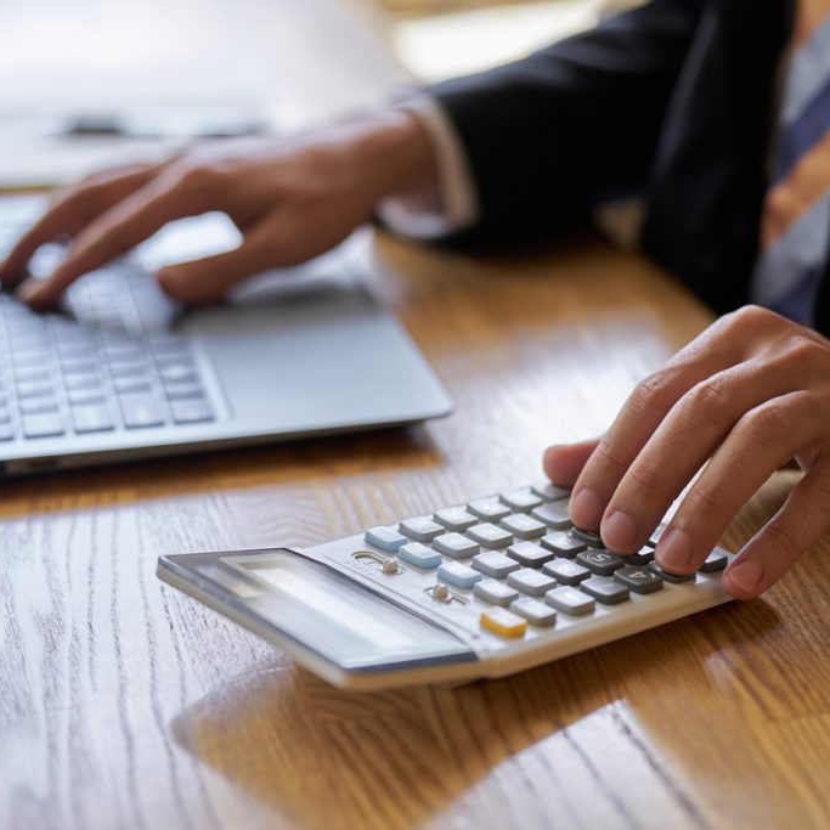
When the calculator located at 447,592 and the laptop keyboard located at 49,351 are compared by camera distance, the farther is the laptop keyboard.
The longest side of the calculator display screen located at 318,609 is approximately 9 cm.
